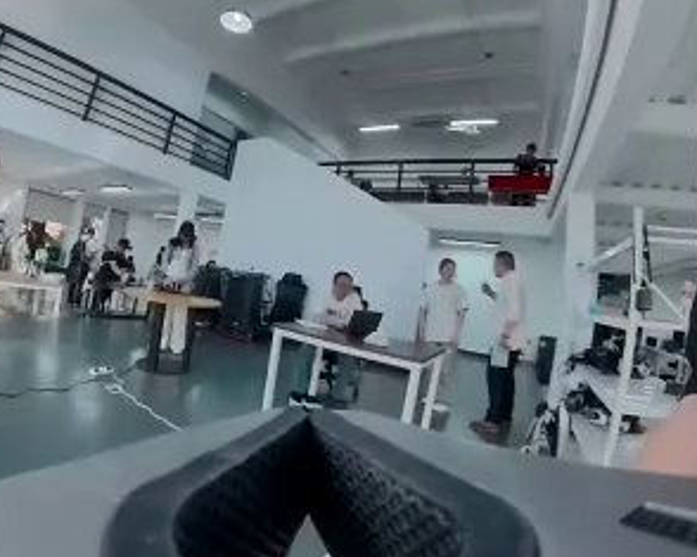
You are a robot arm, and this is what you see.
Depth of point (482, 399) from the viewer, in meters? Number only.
4.188

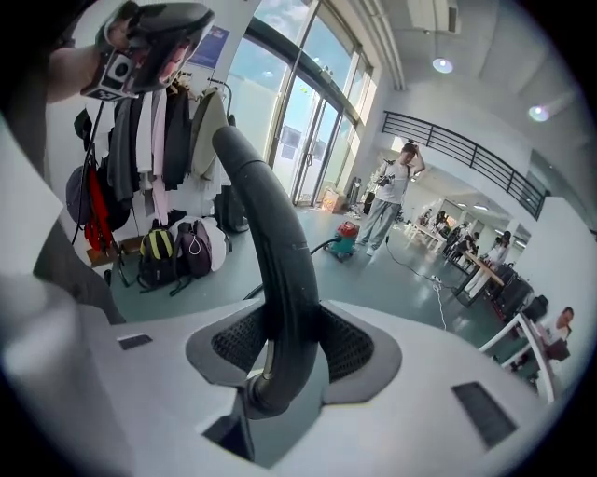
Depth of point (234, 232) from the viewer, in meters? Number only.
1.728

